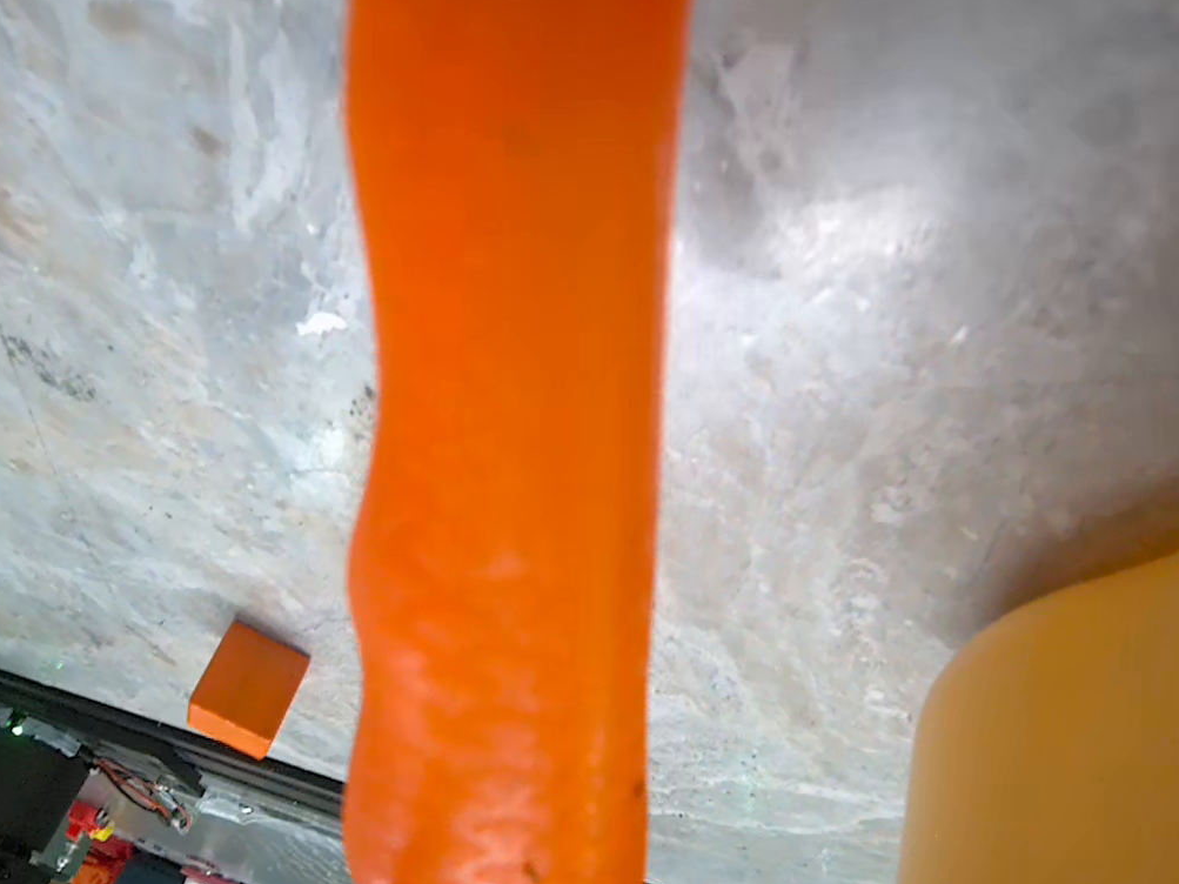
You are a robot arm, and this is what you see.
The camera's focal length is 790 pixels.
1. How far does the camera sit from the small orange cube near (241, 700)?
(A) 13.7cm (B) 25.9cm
B
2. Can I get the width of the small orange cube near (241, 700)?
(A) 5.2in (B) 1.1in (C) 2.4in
B
